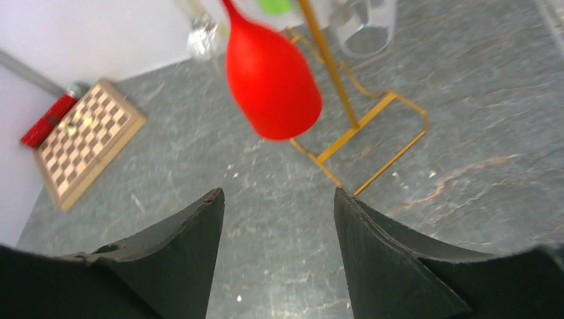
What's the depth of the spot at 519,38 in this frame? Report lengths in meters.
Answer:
0.422 m.
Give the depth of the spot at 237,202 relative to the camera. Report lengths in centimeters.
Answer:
Maybe 49.2 cm.
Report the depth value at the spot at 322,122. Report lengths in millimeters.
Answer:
Around 495 mm.
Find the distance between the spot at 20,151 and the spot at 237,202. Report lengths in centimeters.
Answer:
It comes to 70.8 cm.
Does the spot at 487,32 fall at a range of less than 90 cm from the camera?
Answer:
Yes.
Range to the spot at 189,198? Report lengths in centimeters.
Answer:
Approximately 53.8 cm.
